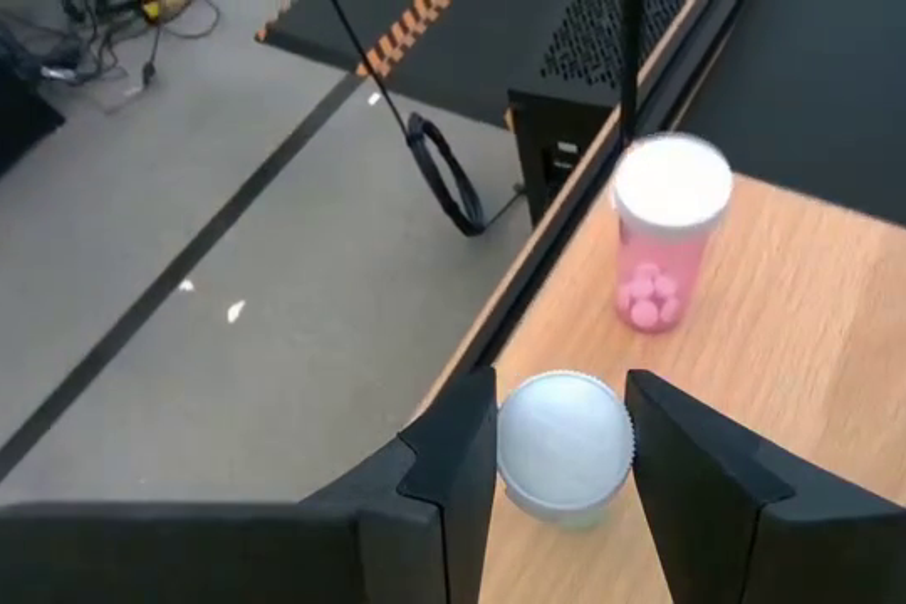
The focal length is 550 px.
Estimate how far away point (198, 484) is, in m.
1.103
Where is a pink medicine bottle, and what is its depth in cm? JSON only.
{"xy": [666, 227], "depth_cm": 11.7}
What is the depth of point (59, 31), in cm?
185.2
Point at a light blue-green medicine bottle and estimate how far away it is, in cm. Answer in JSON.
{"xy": [561, 443], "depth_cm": 9.7}
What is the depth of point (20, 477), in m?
1.164
